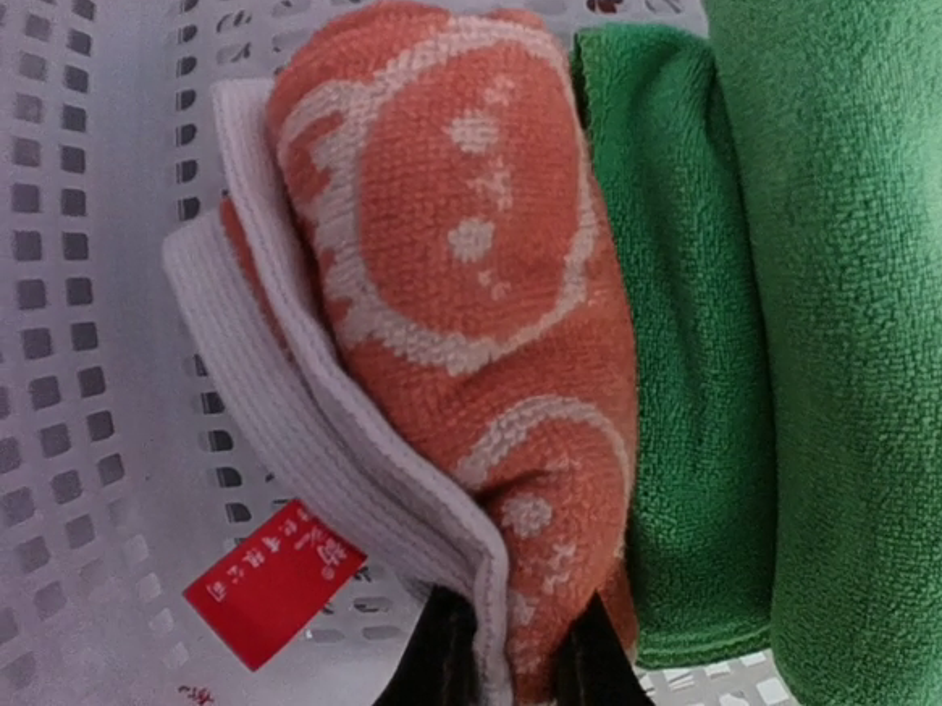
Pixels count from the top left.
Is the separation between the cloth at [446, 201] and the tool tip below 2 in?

no

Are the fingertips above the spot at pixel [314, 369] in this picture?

no

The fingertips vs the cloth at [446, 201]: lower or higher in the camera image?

lower

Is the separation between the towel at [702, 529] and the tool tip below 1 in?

no

